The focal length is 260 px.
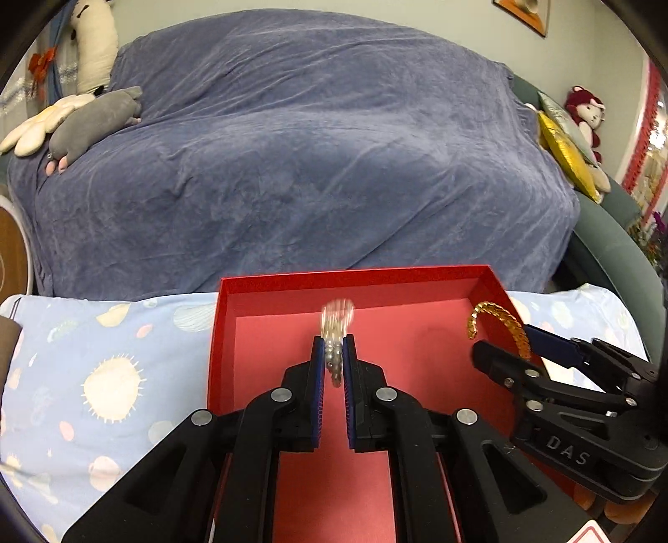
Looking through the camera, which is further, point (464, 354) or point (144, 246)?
point (144, 246)

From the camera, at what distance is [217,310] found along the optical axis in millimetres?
161

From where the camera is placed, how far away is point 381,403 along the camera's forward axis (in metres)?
0.07

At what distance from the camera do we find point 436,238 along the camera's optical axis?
670 mm

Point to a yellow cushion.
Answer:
(564,155)

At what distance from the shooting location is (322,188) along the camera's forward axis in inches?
22.50

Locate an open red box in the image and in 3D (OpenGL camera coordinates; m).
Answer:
(351, 279), at (0.012, 0.001, -0.203)

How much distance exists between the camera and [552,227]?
2.315 ft

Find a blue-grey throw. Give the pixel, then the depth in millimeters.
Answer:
(334,146), 547 millimeters

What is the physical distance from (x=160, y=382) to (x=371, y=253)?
0.58 metres

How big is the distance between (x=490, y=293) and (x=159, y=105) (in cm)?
122.3

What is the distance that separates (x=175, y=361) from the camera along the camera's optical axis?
175 mm

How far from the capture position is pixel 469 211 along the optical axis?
64.1 cm

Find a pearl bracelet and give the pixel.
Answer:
[337,313]

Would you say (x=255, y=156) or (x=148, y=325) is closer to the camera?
(x=148, y=325)

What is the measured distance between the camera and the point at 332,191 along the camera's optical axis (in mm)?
577

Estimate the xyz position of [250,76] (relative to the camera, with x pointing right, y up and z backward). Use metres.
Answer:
(-0.299, 0.720, -0.662)

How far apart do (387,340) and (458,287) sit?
0.301 ft

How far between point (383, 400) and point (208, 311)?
187 millimetres

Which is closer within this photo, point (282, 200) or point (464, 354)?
point (464, 354)

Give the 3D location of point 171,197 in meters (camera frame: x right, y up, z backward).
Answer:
(-0.404, 0.206, -0.522)
